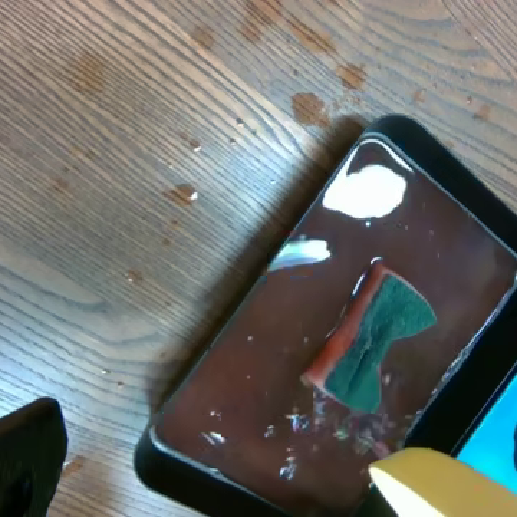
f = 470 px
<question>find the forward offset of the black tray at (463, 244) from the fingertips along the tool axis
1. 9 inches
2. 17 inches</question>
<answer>1</answer>
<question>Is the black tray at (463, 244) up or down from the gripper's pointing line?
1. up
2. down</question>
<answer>2</answer>
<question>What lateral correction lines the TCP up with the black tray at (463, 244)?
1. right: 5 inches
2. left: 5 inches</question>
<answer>1</answer>
